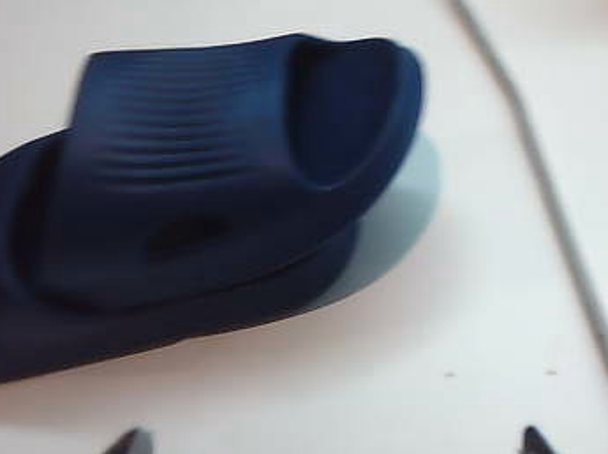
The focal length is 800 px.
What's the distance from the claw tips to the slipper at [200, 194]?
240 mm
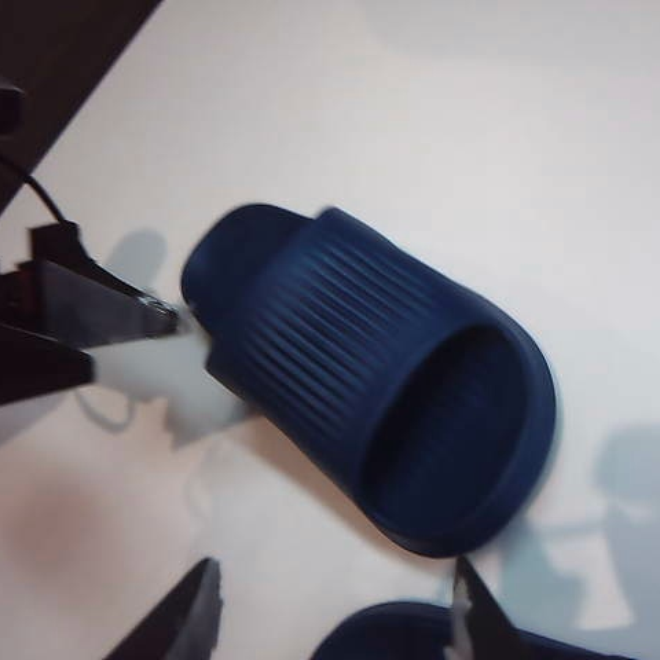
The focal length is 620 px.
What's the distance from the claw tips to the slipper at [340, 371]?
162 mm
